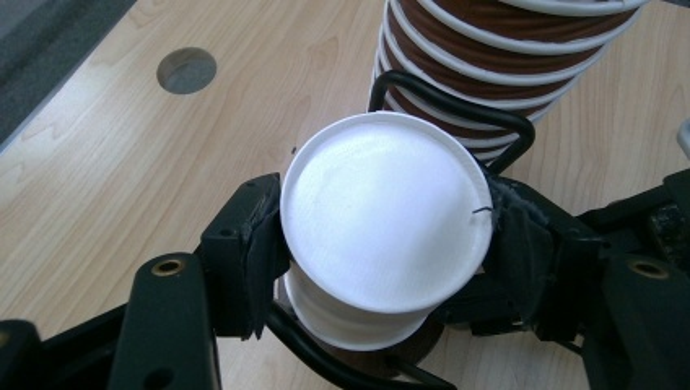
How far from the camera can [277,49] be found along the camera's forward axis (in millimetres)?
306

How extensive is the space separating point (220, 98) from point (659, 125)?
0.357 meters

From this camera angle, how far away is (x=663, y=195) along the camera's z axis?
0.143 meters

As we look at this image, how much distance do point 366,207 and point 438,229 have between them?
18 millimetres

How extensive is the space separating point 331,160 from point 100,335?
60mm

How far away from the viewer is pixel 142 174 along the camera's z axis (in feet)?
0.851

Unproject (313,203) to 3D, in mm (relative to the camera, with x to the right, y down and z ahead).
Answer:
(-8, 2, 86)

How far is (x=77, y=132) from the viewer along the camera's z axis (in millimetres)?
272

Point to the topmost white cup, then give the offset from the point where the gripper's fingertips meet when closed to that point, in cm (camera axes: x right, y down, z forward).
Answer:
(388, 223), offset (0.1, -0.1, -2.9)

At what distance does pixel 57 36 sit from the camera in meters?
1.138

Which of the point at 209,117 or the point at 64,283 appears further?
the point at 209,117

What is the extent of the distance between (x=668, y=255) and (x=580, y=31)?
93mm

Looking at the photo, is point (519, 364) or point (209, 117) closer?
point (519, 364)

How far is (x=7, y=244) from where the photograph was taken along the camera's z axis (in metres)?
0.238

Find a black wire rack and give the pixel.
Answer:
[454,101]

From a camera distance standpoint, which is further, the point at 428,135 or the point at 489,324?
the point at 489,324

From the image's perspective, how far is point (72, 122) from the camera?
27.5cm

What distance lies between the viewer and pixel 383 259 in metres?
0.082

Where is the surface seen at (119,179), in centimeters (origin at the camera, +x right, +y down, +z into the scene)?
(-16.5, -1.1, 25.8)
